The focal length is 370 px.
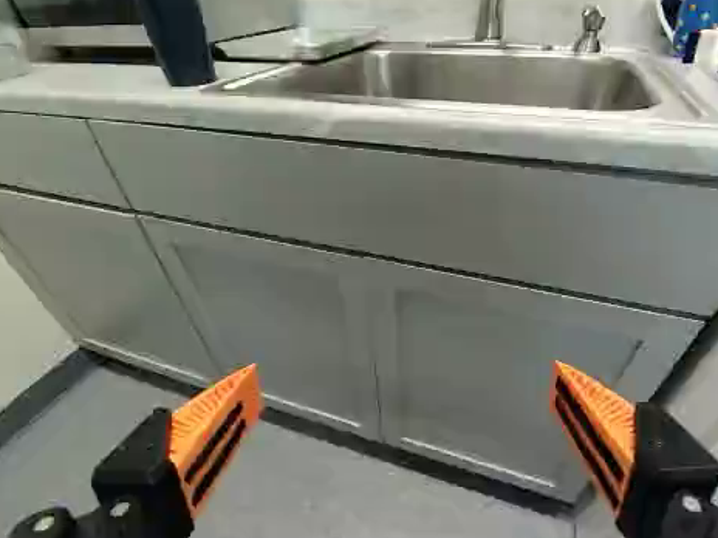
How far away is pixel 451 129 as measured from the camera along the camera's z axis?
0.401 meters

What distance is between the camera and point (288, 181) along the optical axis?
537 millimetres

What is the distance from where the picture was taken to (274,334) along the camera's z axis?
2.598 feet

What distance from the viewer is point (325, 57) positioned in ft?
2.438

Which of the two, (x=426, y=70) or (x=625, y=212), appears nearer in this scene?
(x=625, y=212)

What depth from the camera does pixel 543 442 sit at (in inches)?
25.81

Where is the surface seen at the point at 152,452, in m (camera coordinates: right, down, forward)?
(-0.063, 0.057, 0.118)

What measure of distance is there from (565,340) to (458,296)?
16.7cm

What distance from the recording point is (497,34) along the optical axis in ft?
2.458

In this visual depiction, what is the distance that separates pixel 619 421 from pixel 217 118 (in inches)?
21.94

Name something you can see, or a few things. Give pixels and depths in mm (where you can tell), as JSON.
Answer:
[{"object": "counter", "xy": [47, 91], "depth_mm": 649}, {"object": "sink", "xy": [435, 99]}, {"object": "cabinets", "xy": [297, 309], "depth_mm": 704}, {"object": "tray", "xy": [300, 44]}]

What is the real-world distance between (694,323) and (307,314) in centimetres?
58.9

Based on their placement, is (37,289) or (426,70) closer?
(426,70)

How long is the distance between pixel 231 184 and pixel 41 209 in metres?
0.552

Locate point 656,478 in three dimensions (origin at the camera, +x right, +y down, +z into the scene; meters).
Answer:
(0.088, 0.062, 0.095)

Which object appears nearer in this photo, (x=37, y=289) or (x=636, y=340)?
(x=636, y=340)

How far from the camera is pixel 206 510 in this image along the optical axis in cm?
86.1

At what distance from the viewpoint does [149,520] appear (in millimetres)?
107
